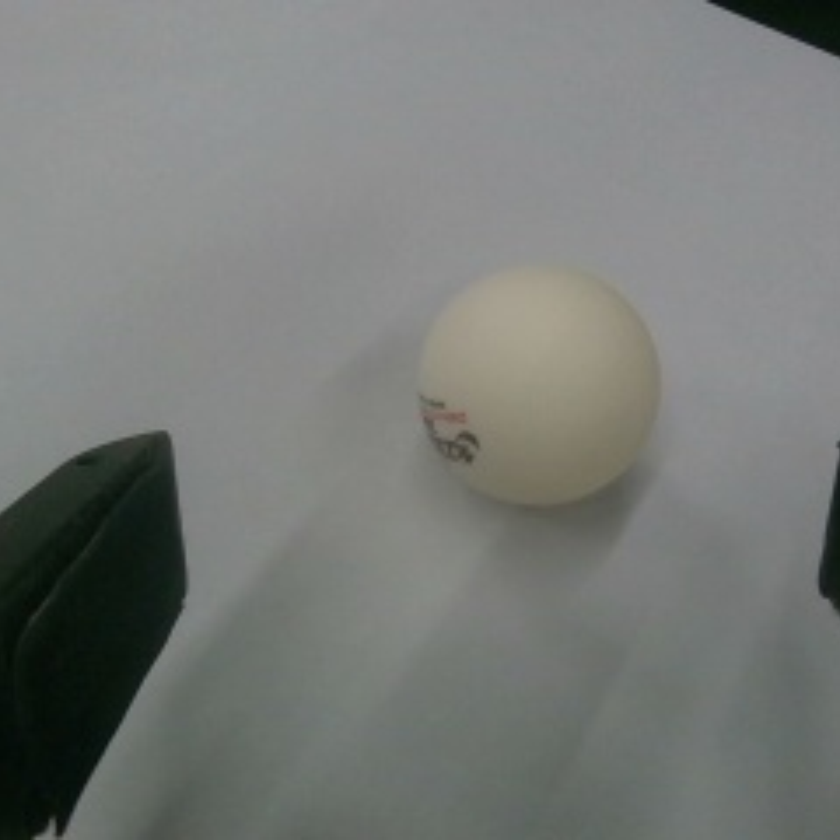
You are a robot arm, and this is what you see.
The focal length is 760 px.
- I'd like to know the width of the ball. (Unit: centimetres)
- 3.7 cm.
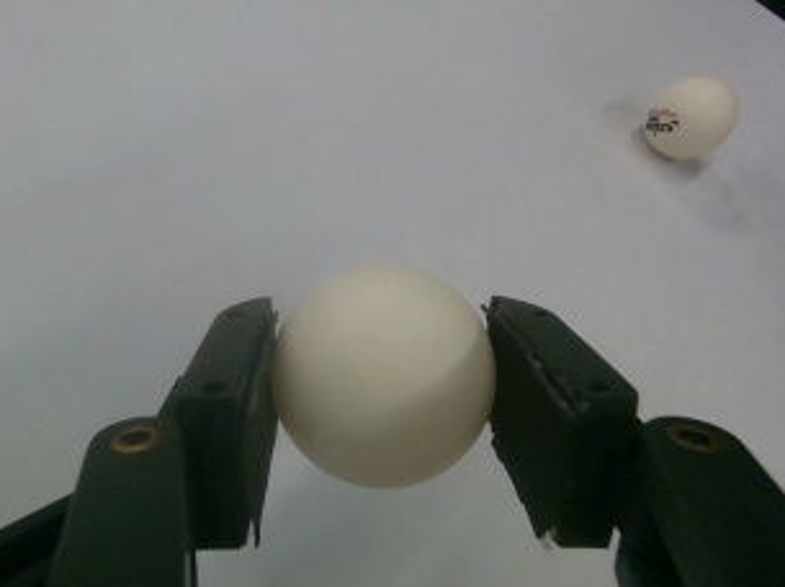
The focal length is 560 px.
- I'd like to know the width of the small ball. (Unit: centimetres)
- 3.9 cm.
